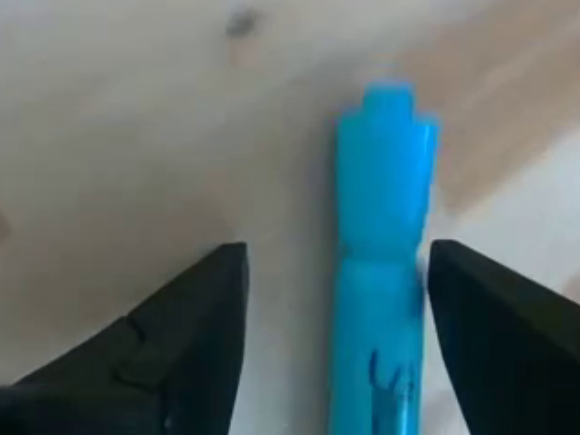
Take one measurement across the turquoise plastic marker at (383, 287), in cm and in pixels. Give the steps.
Actual span ≈ 1.4 cm
Endpoints: (333, 286), (421, 288)
Span in pixels = √((421 - 333)² + (288 - 286)²) = 88 px
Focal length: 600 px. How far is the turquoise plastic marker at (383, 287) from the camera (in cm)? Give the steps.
Depth = focal length · actual span / span in pixels = 600 · 1.4 / 88 = 9.5 cm
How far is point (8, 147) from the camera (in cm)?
8.1
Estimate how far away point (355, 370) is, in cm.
9.6
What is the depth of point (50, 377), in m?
0.060
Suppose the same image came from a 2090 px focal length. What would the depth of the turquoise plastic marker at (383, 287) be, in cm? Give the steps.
Depth = focal length · actual span / span in pixels = 2090 · 1.4 / 88 = 33.2 cm
